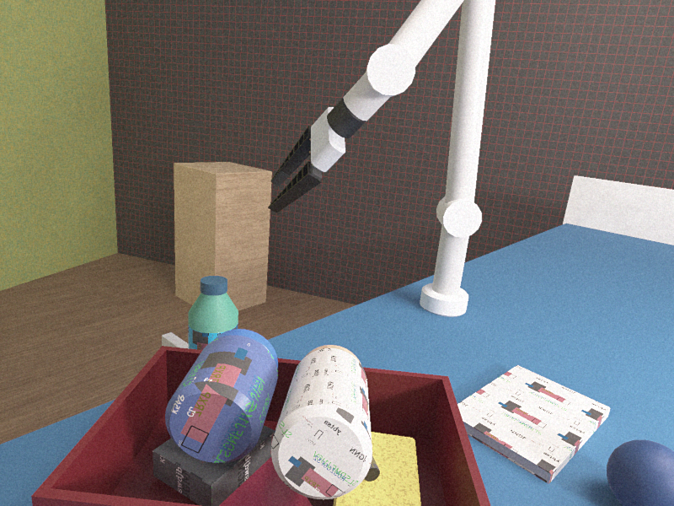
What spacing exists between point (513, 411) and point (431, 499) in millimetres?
176

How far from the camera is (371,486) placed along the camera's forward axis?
37.0 centimetres

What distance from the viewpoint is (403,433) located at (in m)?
0.49

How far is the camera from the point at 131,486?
15.62 inches

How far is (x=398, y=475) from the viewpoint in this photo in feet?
1.26

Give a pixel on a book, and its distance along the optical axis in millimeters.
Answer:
(532, 421), 520 millimeters

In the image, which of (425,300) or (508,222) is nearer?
(425,300)

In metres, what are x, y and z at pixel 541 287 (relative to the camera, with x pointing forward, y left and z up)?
(1.007, -0.445, -0.076)

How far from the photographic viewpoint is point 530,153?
8.307 feet

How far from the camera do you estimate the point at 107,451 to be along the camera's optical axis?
0.37 metres

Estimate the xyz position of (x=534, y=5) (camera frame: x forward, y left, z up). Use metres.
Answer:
(2.358, -1.008, 1.262)

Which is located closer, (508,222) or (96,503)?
(96,503)

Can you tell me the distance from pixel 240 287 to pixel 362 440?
8.418 feet

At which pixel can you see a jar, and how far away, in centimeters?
[324, 426], 31.3 centimeters

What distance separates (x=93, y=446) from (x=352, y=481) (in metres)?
0.20

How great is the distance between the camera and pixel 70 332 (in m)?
2.41

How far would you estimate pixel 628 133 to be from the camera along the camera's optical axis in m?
2.36

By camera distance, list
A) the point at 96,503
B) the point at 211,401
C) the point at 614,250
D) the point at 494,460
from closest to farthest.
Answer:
the point at 96,503 → the point at 211,401 → the point at 494,460 → the point at 614,250

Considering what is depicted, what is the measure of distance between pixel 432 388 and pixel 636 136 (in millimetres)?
2471
